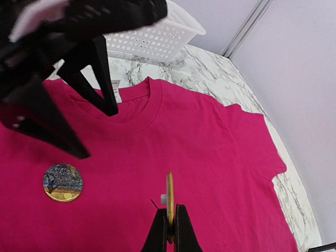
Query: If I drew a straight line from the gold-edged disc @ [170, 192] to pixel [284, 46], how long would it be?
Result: ~582mm.
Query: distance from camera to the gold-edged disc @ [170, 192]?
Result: ~87mm.
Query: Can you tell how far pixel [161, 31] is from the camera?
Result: ~298mm.
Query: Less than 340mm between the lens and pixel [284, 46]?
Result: Nope.
